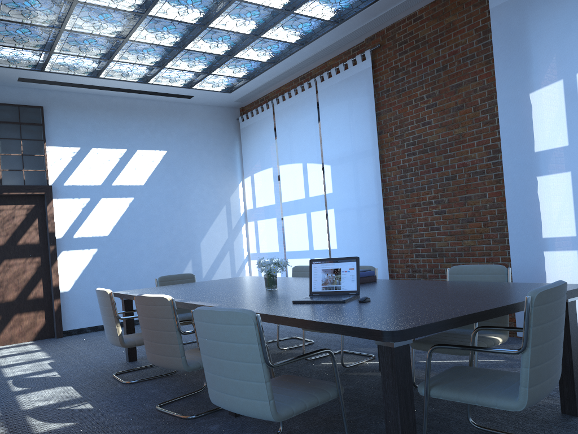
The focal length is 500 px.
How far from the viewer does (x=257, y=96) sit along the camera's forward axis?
9.43 metres

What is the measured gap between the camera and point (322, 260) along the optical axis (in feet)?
11.9

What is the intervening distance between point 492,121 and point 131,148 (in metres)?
6.03

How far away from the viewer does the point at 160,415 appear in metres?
3.80

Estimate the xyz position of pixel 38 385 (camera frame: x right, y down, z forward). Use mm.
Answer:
(-2502, 1485, 5000)

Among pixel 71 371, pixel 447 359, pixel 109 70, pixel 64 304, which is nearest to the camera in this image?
pixel 447 359

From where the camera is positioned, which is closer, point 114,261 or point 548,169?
point 548,169

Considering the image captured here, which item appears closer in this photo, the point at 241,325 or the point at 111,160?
the point at 241,325

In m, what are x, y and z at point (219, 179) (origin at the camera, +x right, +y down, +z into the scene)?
(-1.36, -1.11, 9.77)

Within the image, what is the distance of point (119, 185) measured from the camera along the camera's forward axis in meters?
8.69

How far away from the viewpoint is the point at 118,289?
8578 mm

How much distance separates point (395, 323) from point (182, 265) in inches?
289

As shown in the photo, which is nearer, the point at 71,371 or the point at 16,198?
the point at 71,371

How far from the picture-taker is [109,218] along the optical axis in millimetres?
8560

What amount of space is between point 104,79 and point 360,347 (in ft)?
18.7

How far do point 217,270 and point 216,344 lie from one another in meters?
7.12

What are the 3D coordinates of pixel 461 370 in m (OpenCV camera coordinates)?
(1.01, 0.78, 2.92)

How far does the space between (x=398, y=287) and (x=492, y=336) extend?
2.56ft

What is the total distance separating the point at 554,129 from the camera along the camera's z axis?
16.0ft

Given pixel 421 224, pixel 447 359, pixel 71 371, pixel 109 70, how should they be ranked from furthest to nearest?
pixel 109 70 > pixel 421 224 > pixel 71 371 > pixel 447 359

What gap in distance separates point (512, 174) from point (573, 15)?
1.56 metres

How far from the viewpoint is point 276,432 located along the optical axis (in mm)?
3272

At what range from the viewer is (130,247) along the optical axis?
28.7 feet
